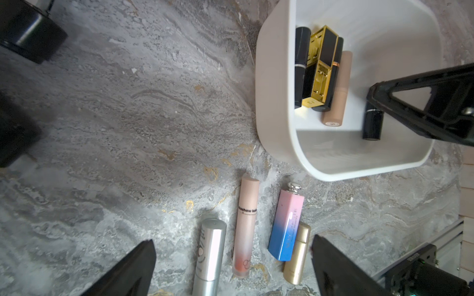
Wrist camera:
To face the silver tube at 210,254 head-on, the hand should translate 1.9 centimeters to the left and 5.0 centimeters down.
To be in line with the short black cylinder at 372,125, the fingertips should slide 19.9 centimeters to the right.
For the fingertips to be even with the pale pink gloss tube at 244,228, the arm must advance 5.1 centimeters.
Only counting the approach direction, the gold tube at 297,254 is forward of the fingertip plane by 5.9 centimeters.
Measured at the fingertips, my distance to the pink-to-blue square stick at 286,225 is 10.5 centimeters.
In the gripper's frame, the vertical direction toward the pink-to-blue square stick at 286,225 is down.
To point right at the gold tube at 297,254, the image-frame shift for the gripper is down.
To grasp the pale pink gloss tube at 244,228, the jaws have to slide right.
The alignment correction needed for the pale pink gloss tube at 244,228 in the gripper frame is 1.2 centimeters to the right and 4.8 centimeters down.
